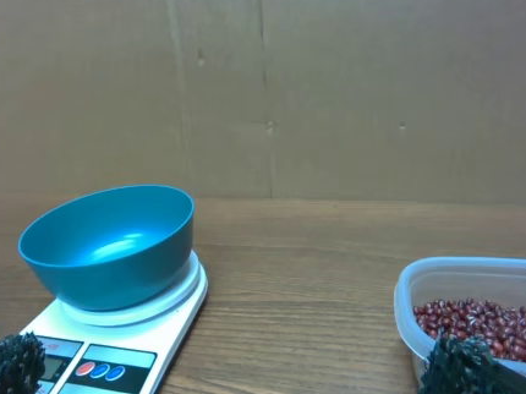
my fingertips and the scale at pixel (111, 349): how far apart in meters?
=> 0.280 m
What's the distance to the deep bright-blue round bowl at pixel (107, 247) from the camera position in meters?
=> 0.454 m
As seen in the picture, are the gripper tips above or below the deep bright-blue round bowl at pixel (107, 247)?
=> below
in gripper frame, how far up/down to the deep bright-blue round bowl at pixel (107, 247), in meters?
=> 0.155 m down
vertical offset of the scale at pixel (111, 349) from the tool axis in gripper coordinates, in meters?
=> 0.178 m down
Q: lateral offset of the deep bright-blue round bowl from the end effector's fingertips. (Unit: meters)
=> 0.152 m left
